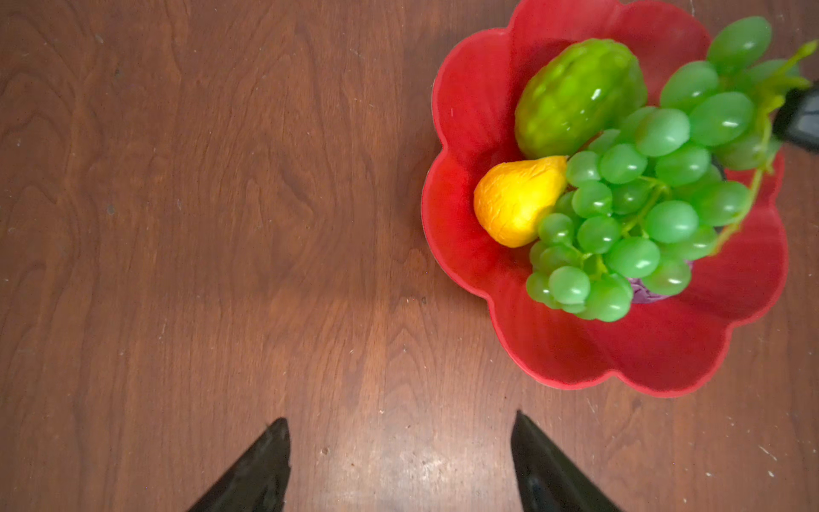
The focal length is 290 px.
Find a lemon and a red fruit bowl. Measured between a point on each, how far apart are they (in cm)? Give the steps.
Lemon: pixel (518, 190), depth ≈ 17.4 cm
Red fruit bowl: pixel (663, 349), depth ≈ 18.5 cm
Gap across the image ≈ 13.5 cm
Depth gap = 18.5 - 17.4 = 1.1 cm
Straight-line distance = √(gap across the image² + depth gap²) = √(13.5² + 1.1²) = 13.5 cm
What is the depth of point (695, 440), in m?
0.223
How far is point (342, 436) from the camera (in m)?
0.194
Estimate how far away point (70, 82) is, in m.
0.194
